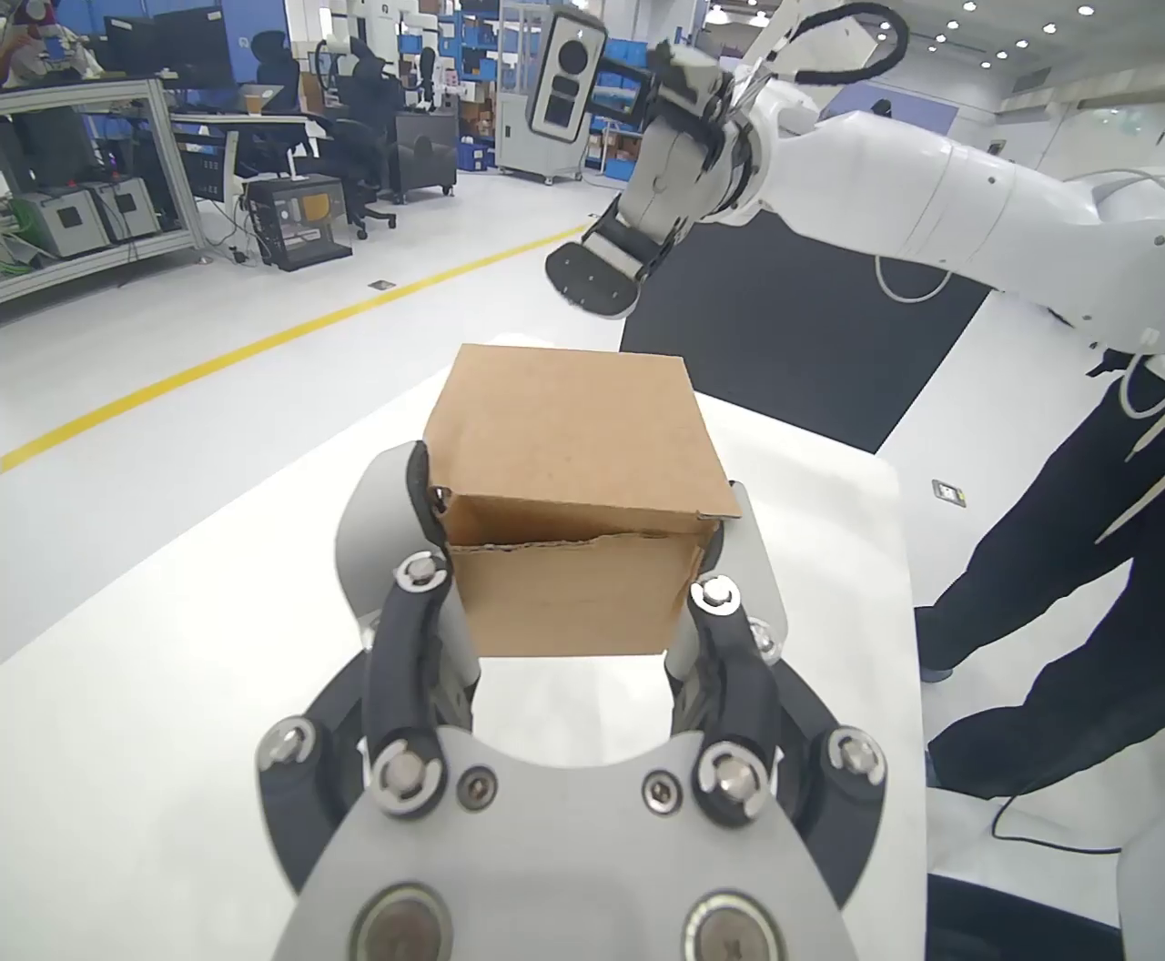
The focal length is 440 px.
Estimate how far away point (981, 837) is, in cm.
54.8
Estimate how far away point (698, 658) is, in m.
0.09
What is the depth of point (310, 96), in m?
3.85
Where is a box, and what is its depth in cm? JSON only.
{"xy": [580, 471], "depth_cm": 11.1}
